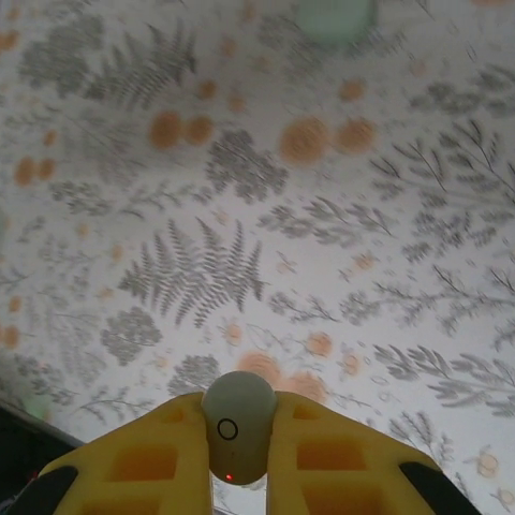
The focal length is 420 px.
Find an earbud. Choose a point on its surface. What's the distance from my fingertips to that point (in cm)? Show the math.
Where the fingertips would meet: at (236, 416), depth ~ 9.3 cm
Earbud: at (239, 402), depth ~ 8.0 cm
Forward = object depth - fingertip depth = 8.0 - 9.3 = -1.3 cm
Right of the fingertips ~ 0.0 cm
Down from the fingertips ~ -0.8 cm
Total distance = sqrt(forward**2 + right**2 + down**2) = sqrt((-1.3)**2 + 0.0**2 + (-0.8)**2) = 1.5 cm
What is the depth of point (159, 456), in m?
0.072
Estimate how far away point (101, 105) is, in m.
0.465
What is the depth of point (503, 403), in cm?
25.6
